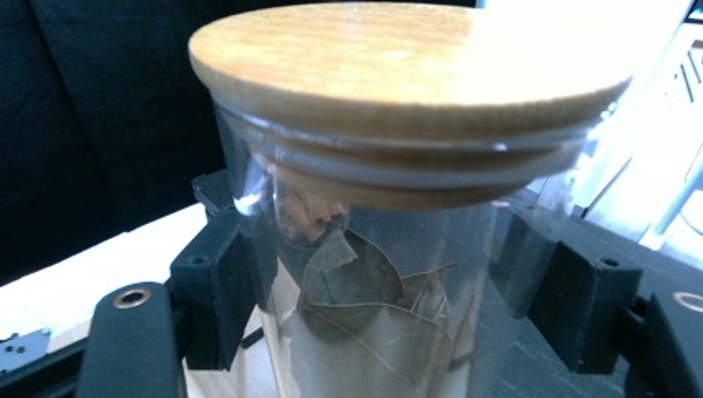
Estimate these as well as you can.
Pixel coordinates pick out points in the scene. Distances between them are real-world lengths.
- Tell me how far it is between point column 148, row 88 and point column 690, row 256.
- I'd say 82 inches.
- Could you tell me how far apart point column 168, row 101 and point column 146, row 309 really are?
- It comes to 47 inches.
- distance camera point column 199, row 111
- 47 inches, roughly.
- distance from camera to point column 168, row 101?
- It's about 43 inches away.
